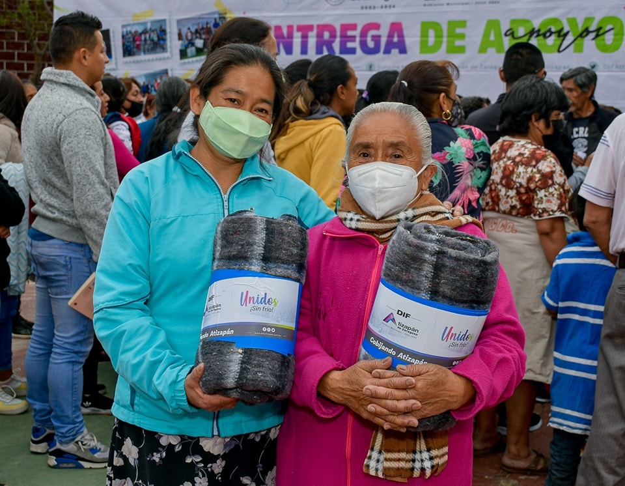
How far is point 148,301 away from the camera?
2074mm

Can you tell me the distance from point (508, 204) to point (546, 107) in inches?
25.0

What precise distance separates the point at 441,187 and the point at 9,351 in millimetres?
3559

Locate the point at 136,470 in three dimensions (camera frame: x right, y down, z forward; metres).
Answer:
(-0.53, 0.68, 2.13)

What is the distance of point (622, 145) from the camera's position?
3.20 metres

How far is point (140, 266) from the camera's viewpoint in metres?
1.99

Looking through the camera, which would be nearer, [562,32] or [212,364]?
[212,364]

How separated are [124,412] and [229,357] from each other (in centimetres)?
56

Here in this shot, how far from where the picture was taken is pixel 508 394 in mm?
1953

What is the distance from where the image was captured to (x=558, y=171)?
13.2 feet

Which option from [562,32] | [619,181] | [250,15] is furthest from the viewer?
[250,15]

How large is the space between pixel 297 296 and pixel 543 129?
295 centimetres

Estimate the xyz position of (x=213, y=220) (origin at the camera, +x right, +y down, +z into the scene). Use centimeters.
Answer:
(-29, -7, 207)

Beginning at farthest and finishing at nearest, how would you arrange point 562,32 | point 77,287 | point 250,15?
point 250,15 → point 562,32 → point 77,287

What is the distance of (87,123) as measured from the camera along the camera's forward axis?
380 centimetres

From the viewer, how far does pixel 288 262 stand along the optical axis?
5.93 ft

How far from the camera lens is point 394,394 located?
5.63 feet

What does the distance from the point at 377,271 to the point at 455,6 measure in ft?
19.2

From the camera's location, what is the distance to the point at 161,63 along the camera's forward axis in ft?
28.2

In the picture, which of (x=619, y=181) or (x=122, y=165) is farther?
(x=122, y=165)

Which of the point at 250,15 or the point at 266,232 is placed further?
the point at 250,15

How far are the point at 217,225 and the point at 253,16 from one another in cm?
660

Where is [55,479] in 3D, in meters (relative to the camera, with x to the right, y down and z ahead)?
(-1.45, 1.33, 4.02)
